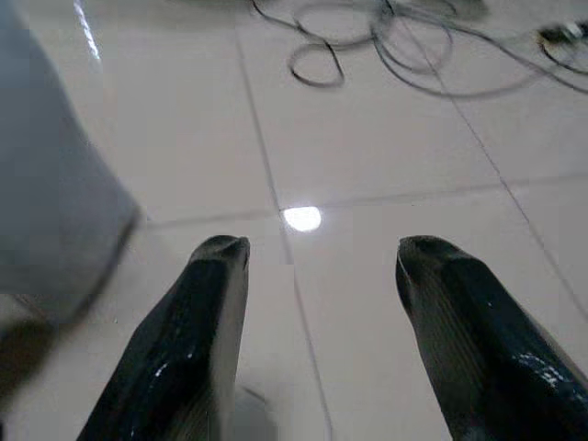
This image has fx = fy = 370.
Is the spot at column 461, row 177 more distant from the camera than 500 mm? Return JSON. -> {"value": true}
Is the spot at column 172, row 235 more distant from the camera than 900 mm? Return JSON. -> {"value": false}
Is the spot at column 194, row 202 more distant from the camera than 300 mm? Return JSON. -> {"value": true}
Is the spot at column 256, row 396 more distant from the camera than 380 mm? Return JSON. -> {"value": true}
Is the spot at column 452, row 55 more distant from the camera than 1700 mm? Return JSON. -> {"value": false}
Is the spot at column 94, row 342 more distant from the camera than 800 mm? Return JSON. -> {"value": false}
